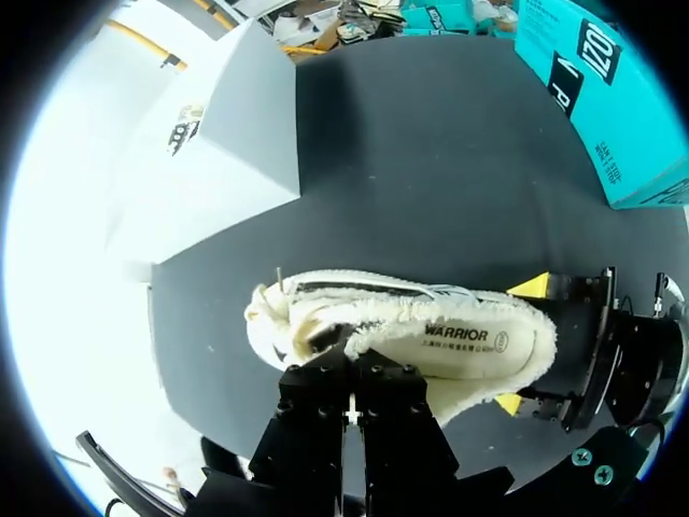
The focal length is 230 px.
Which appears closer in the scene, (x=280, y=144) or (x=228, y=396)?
(x=280, y=144)

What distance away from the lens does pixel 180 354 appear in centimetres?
30.8

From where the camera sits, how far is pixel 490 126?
177mm

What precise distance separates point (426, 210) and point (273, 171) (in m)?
0.148

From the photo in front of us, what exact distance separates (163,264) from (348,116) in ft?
1.408

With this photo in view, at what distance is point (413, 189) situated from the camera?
0.659 feet

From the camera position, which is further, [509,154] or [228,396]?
[228,396]

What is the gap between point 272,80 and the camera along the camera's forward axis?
20.5 cm

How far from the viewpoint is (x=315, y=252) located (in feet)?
0.748

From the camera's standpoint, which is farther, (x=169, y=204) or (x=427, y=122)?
(x=427, y=122)

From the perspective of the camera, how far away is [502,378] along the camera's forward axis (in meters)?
0.130

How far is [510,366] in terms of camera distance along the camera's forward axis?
13.1cm

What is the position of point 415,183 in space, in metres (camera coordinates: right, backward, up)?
(0.061, -0.201, 0.077)

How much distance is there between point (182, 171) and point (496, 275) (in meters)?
0.276

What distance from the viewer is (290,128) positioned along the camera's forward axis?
0.237 meters

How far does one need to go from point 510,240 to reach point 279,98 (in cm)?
30.1

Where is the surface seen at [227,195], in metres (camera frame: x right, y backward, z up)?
(-0.120, -0.193, 0.068)
